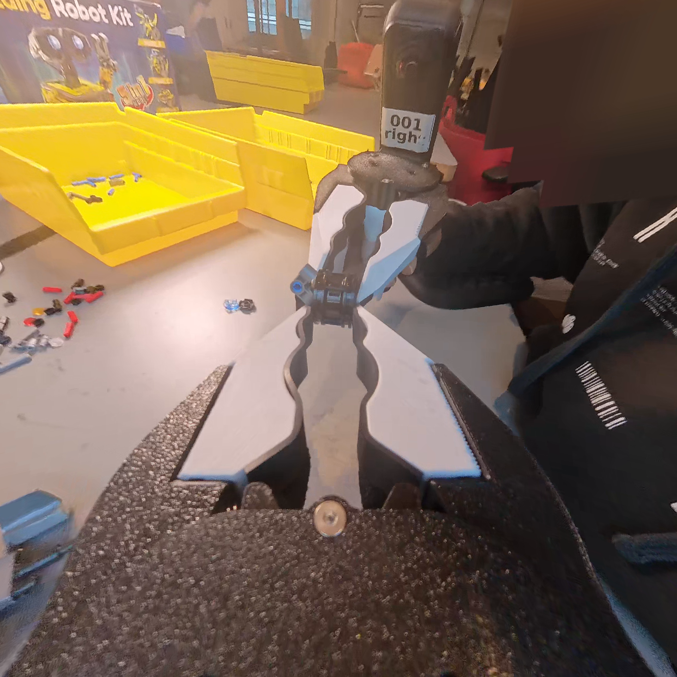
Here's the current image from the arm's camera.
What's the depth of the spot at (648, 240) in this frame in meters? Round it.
0.18m
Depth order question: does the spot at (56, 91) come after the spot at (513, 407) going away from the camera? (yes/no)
yes
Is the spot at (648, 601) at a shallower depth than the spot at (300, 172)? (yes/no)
yes
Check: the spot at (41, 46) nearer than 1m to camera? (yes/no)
yes
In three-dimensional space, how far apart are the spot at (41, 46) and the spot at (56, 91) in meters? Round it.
0.05m
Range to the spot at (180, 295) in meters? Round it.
0.30m
